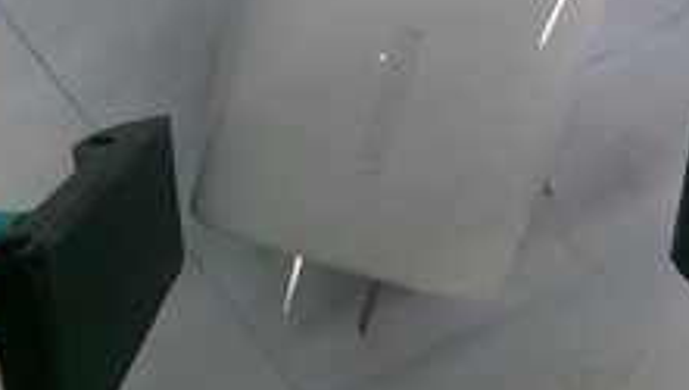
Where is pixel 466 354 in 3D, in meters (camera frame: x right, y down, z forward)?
(0.023, 0.029, 0.127)

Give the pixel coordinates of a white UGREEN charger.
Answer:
(403,151)

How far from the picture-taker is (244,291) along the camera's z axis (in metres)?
0.127

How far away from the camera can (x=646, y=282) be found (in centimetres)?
11.9

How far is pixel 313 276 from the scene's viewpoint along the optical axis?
0.125 meters

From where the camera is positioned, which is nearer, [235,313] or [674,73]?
[674,73]

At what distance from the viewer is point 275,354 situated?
5.15 inches

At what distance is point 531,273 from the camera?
0.396ft

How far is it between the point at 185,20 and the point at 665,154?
0.084 metres

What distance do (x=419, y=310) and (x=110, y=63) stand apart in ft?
0.230

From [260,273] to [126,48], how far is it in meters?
0.046

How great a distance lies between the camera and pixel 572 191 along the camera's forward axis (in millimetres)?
115

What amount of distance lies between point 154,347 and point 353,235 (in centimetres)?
5.1

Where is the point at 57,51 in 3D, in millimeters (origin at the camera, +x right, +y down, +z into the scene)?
(-50, -25, 116)

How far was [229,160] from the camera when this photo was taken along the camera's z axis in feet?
0.344

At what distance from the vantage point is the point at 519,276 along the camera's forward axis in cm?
12.1

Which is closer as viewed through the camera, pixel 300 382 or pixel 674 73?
pixel 674 73
